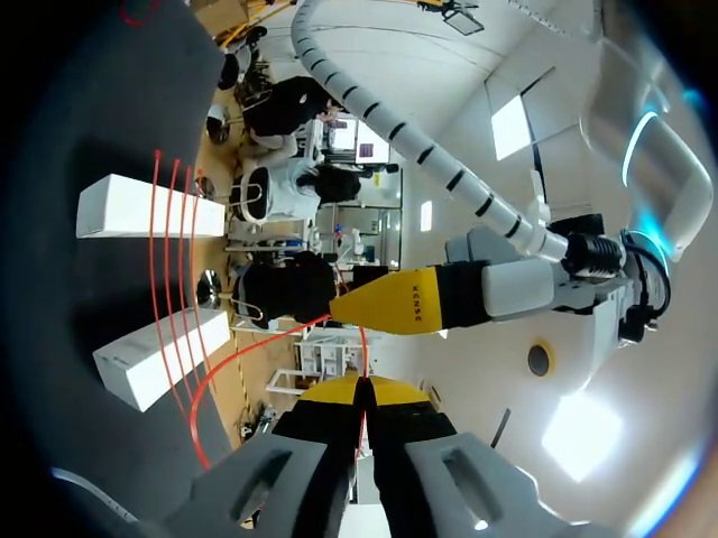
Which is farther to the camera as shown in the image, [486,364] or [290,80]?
[486,364]

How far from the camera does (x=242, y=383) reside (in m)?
2.056

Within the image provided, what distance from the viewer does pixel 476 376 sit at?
2.452 metres

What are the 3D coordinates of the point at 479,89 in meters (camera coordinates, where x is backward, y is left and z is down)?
(-2.112, -1.501, -2.424)

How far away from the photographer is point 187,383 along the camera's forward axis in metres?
0.376

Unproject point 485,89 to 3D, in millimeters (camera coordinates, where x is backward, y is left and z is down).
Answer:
(-1999, -1512, -2328)

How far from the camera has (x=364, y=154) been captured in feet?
7.283

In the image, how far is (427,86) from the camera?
2311mm

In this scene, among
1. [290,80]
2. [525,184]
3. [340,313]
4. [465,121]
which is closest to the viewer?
[340,313]

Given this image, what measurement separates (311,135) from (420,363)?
457.1cm

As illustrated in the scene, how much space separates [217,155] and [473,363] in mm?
3478

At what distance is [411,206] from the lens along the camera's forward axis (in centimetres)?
577.1

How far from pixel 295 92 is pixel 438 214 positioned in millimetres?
3516

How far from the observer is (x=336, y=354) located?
15.248ft

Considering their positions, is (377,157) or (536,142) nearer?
(536,142)

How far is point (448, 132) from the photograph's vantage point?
11.102ft

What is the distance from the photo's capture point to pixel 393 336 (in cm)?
496.2

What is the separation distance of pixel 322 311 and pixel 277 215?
0.670 m

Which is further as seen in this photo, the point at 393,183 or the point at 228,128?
the point at 393,183

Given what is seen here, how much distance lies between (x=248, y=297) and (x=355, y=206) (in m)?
4.797

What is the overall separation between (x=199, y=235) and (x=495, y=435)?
2.827 metres

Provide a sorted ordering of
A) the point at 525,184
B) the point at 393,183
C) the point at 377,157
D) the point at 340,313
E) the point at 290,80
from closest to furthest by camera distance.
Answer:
the point at 340,313, the point at 290,80, the point at 525,184, the point at 377,157, the point at 393,183

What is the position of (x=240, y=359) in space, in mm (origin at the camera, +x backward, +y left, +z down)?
(-2075, 1275, 875)
